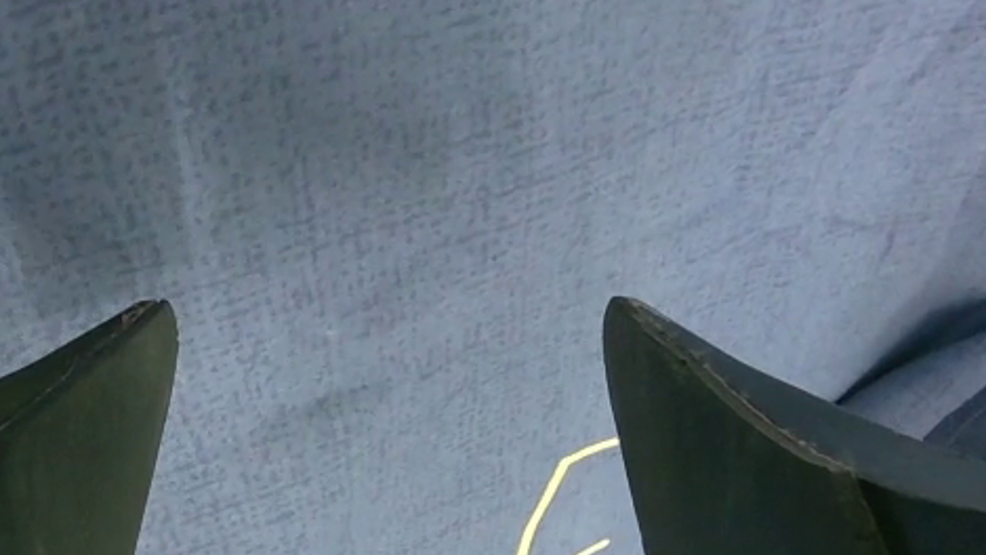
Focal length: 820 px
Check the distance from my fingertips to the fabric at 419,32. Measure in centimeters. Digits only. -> 5.2
